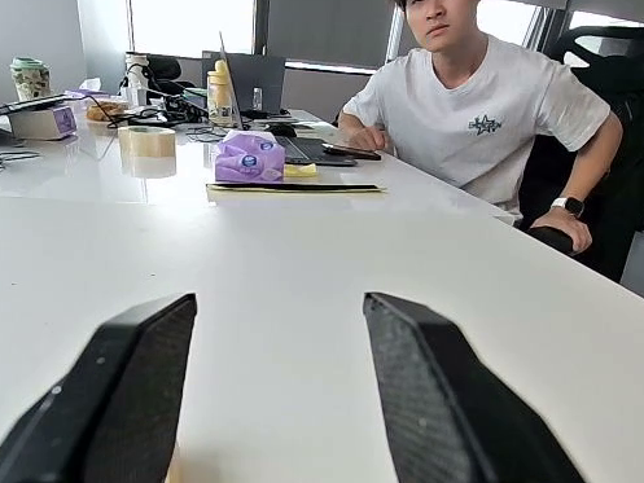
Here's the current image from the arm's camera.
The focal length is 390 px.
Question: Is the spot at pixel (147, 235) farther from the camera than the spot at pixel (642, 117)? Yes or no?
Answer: No.

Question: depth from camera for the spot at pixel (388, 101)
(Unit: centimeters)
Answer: About 105.1 cm from the camera.

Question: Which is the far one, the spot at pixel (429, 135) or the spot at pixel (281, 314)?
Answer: Farther: the spot at pixel (429, 135)

